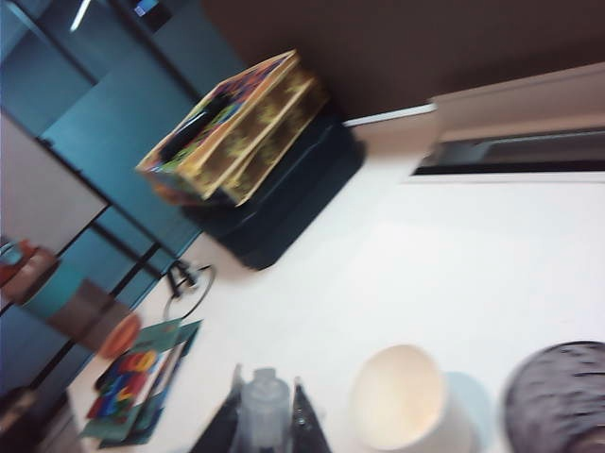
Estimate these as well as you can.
For this image, determine the depth of the surface at 69,198. [millimeters]
2347 millimeters.

how far is the surface at 92,15 from the surface at 408,412 in real life
[millimeters]
3145 millimeters.

I'm wondering how far the surface at 569,158 is from the surface at 100,20. [millimeters]
3042 millimeters.

